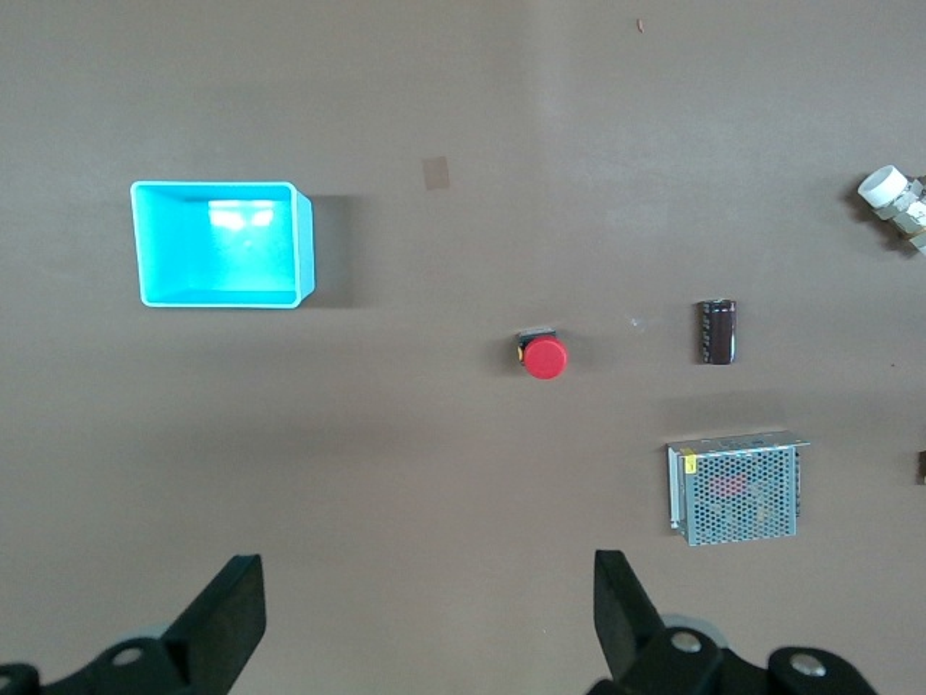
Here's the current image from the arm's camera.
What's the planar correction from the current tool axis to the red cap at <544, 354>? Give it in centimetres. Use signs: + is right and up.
[7.8, 3.3]
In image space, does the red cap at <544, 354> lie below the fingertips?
no
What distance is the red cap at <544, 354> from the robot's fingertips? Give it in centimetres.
34.7
